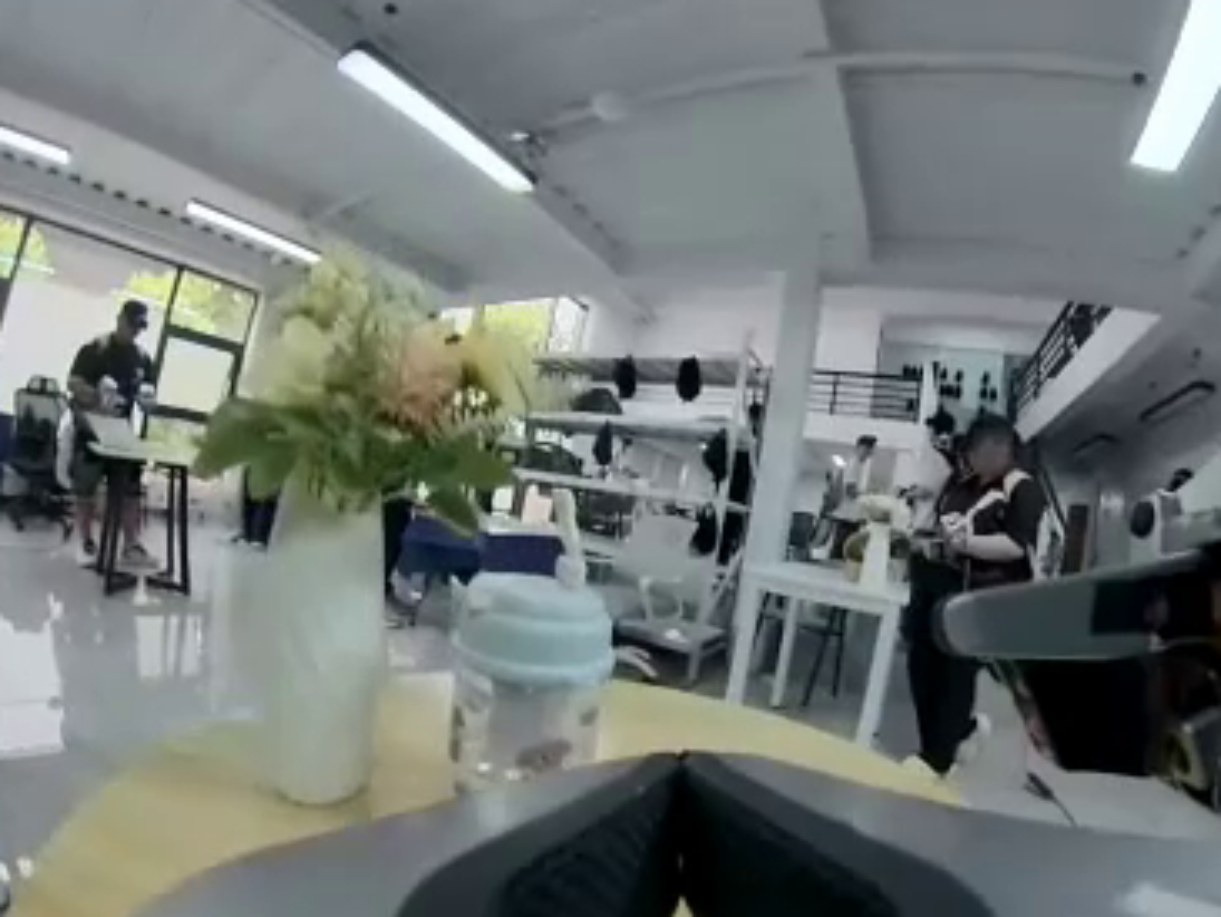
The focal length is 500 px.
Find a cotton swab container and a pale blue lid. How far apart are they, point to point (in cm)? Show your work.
Cotton swab container: pixel (516, 727), depth ≈ 25.8 cm
Pale blue lid: pixel (533, 637), depth ≈ 26.1 cm
Gap in the image plane ≈ 5.3 cm
Depth gap = 26.1 − 25.8 = 0.3 cm
Total distance = √(gap in the image plane² + depth gap²) = √(5.3² + 0.3²) = 5.3 cm
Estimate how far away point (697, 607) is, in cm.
300.2
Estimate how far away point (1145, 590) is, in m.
0.126
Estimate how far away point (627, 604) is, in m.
2.640
